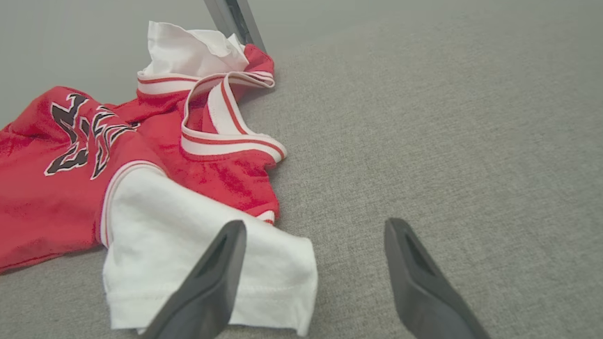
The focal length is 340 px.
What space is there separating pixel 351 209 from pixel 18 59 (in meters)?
0.768

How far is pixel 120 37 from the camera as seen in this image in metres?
0.656

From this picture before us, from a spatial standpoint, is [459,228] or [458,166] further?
[458,166]

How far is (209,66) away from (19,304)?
0.224m

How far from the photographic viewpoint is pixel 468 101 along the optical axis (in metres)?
0.216

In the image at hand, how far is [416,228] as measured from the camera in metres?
0.157

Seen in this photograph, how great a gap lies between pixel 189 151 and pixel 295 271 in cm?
14.1

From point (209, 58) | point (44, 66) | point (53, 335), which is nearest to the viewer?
point (53, 335)

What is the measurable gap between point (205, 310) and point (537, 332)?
11.6cm

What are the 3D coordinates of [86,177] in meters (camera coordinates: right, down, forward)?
(-0.168, 0.007, 0.271)

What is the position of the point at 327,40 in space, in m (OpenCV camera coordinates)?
(0.028, -0.138, 0.382)

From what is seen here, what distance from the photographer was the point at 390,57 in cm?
29.2

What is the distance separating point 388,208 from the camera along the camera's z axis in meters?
0.169

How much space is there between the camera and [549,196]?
5.98 inches

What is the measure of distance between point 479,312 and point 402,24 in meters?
0.301

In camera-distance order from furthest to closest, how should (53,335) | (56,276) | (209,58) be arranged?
(209,58), (56,276), (53,335)

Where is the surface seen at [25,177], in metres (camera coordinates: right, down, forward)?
(-0.250, 0.008, 0.312)

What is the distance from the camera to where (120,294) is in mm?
151

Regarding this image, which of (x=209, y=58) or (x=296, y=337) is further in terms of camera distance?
(x=209, y=58)

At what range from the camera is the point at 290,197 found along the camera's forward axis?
19.3 cm

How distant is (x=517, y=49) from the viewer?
25.1 centimetres

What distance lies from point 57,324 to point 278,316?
12.9cm
